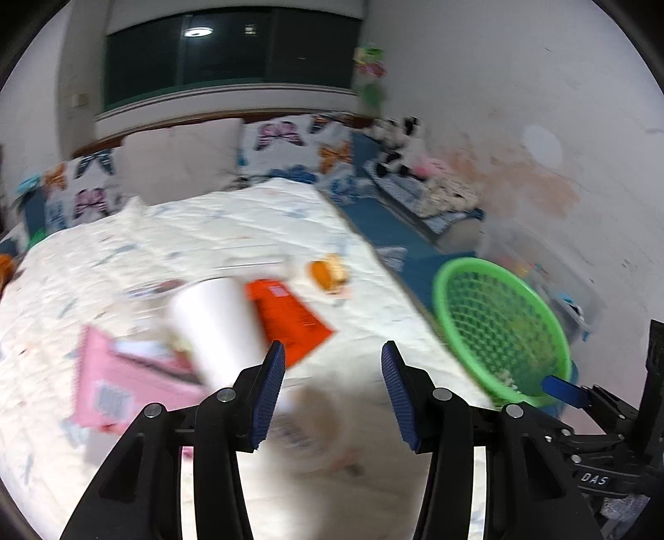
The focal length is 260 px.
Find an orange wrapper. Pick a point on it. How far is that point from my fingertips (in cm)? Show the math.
Where the fingertips would meet: at (330, 349), depth ≈ 13.1 cm
Orange wrapper: at (329, 274), depth ≈ 29.3 cm
Forward = object depth − fingertip depth = 29.3 − 13.1 = 16.2 cm
Right of the fingertips ≈ -0.1 cm
Down from the fingertips ≈ -4.4 cm
Total distance = √(forward² + right² + down²) = √(16.2² + (-0.1)² + (-4.4)²) = 16.8 cm
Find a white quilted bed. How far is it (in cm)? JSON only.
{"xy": [145, 258], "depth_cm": 31.1}
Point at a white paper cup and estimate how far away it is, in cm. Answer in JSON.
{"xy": [215, 327], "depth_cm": 17.0}
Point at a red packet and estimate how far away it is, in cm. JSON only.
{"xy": [286, 320], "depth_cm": 24.3}
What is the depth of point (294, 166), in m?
1.041
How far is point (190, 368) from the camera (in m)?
0.167
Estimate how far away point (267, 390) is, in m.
0.085
